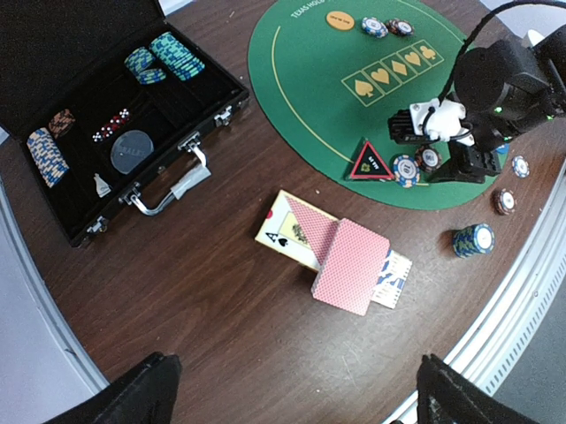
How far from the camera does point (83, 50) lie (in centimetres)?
30.4

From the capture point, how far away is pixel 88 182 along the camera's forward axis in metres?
0.325

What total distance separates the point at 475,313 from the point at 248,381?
32.5cm

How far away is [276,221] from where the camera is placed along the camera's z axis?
333 mm

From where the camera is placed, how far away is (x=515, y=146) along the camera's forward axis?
1.410 feet

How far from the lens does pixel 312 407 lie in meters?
0.314

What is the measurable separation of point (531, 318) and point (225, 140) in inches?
21.71

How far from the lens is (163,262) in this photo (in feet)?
1.086

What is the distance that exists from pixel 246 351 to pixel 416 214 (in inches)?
11.02

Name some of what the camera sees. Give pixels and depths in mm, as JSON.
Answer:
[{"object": "orange button", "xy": [340, 19], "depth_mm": 431}, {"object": "open black case", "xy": [116, 106], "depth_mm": 342}]

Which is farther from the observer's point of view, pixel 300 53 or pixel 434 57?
pixel 434 57

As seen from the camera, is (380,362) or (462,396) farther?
(380,362)

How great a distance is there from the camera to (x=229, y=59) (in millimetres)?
395

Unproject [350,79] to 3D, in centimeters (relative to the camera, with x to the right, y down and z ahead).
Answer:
(9.1, -21.4, 40.8)

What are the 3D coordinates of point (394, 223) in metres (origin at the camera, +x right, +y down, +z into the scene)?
(0.136, 0.004, 0.371)

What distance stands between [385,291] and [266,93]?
303 millimetres

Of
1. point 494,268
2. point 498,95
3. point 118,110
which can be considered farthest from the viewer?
point 494,268

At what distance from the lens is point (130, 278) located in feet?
1.057
